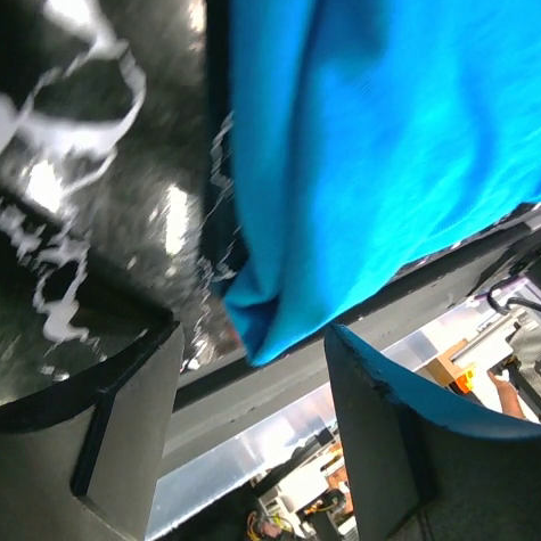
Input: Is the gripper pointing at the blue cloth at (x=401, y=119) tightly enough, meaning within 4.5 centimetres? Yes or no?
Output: No.
